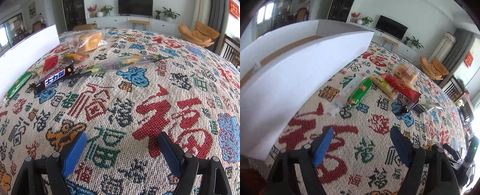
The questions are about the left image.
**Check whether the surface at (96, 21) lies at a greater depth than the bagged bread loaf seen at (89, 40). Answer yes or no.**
Yes

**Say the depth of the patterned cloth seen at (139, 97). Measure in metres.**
0.152 m

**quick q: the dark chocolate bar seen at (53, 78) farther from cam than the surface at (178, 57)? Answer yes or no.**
No

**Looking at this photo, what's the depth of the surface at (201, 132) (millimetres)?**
110 mm

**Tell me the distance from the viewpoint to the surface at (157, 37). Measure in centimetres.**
37.8 cm

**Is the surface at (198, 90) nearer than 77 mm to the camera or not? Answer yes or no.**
No

